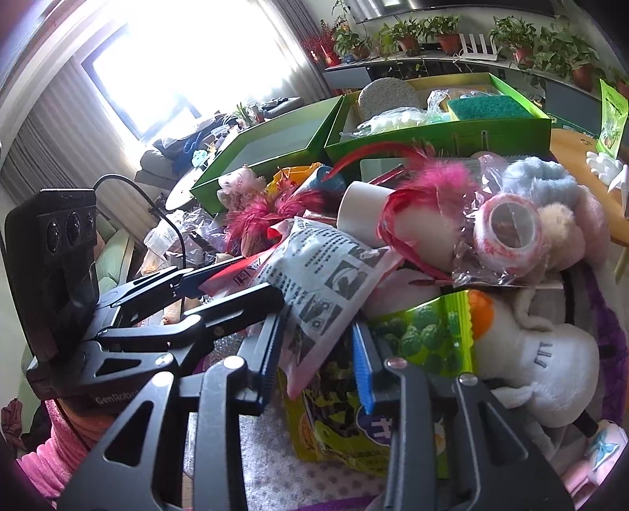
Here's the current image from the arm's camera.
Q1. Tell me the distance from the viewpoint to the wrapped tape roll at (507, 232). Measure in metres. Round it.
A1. 0.09 m

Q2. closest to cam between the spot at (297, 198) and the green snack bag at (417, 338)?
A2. The green snack bag at (417, 338)

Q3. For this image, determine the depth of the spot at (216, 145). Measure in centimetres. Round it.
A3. 100 cm

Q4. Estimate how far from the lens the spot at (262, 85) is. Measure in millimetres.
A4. 2041 mm

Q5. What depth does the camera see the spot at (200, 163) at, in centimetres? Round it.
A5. 128 cm

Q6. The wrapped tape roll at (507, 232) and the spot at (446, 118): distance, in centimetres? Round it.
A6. 19 cm

